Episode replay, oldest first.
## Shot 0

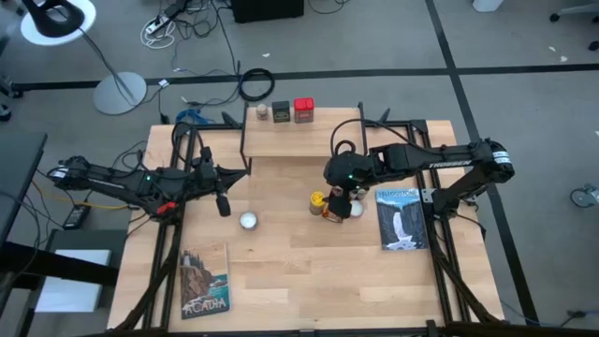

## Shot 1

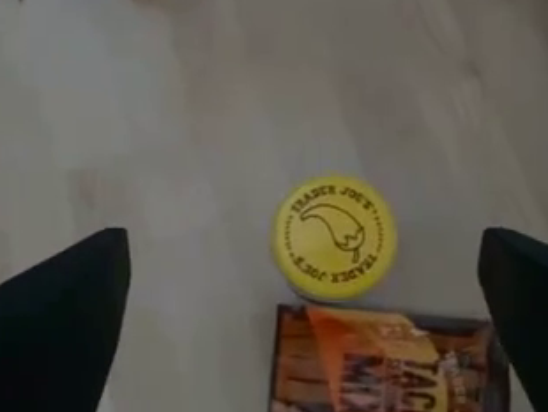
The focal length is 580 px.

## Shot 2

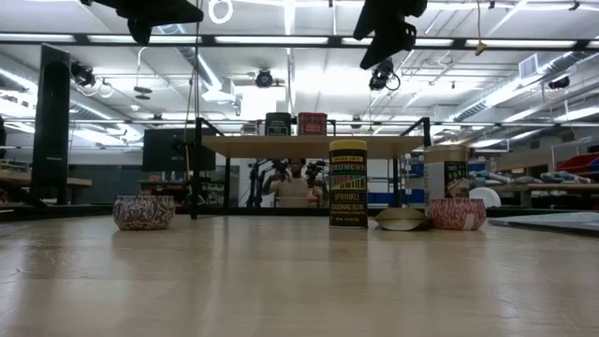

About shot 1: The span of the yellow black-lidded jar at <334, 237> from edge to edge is 0.047 m.
